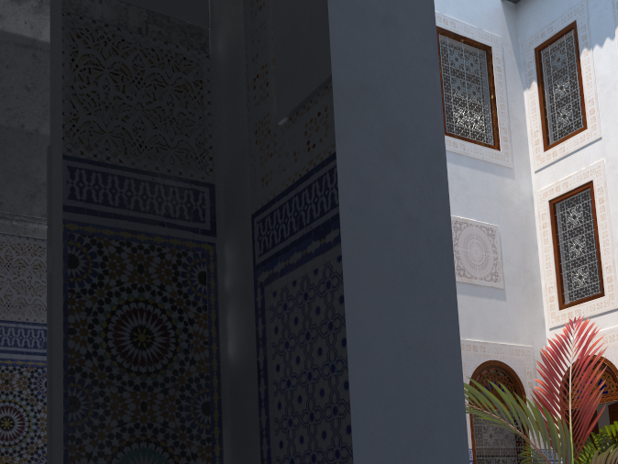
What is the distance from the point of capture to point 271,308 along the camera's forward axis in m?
1.24

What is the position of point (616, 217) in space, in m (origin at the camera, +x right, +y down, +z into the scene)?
(2.42, -0.12, 6.38)

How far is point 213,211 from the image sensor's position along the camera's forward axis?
1.46 m

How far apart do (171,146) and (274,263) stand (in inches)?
13.4

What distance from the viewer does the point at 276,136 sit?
130 cm

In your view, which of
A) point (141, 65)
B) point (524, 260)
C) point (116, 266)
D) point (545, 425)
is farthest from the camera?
point (524, 260)

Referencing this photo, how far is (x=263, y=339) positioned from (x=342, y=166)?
475 millimetres

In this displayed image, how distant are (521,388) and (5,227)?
4979 mm

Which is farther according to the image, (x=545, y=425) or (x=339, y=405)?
(x=545, y=425)

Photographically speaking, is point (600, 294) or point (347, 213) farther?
point (600, 294)

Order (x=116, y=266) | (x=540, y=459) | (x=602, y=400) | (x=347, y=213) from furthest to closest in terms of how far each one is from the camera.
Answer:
(x=602, y=400)
(x=540, y=459)
(x=116, y=266)
(x=347, y=213)

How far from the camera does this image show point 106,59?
57.3 inches

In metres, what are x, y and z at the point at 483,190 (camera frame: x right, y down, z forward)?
(1.46, -0.34, 6.88)

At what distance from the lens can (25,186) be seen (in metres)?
2.40

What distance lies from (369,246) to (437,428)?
200 mm

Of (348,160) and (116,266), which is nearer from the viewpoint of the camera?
(348,160)

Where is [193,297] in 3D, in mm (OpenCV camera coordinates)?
(-198, 111, 1387)

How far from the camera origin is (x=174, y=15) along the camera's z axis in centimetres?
156

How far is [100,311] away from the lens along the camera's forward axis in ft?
4.25

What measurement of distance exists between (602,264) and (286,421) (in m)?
5.75

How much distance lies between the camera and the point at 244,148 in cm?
143

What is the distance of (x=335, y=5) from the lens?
0.91 m

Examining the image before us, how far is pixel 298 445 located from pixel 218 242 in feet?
1.51
